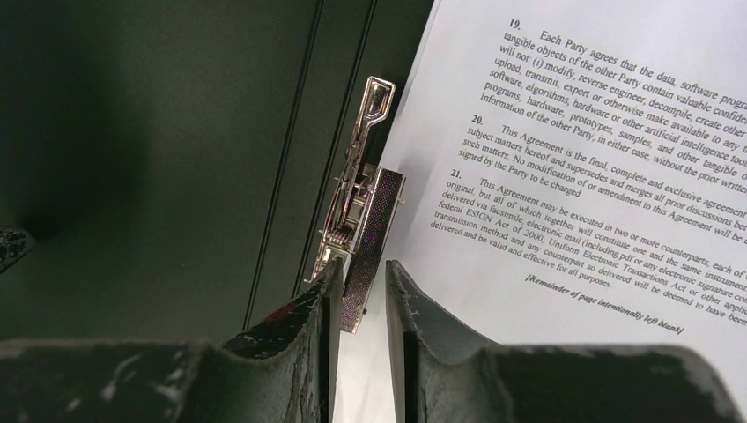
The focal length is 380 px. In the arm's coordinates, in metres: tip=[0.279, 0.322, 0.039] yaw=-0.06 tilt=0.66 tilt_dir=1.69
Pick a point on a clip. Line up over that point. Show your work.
Clip: at (369, 185)
Where the gripper would land: (363, 266)
Gap right in the image ≈ 0.002 m
Gap up in the image ≈ 0.031 m
Image right, in the arm's axes = (cos(yaw), sin(yaw)) = (cos(-0.06), sin(-0.06)) = (0.998, -0.060)
Image up, in the arm's axes = (-sin(yaw), cos(yaw)) = (0.060, 0.998)
Move = gap right × image right + gap up × image up = 0.002 × (0.998, -0.060) + 0.031 × (0.060, 0.998) = (0.004, 0.031) m
Goal = tip + move = (0.279, 0.322) + (0.004, 0.031) = (0.283, 0.353) m
Distance to move = √(0.004² + 0.031²) = 0.031 m
Already lined up (within 0.02 m)? 0.031 ≥ 0.02, so no
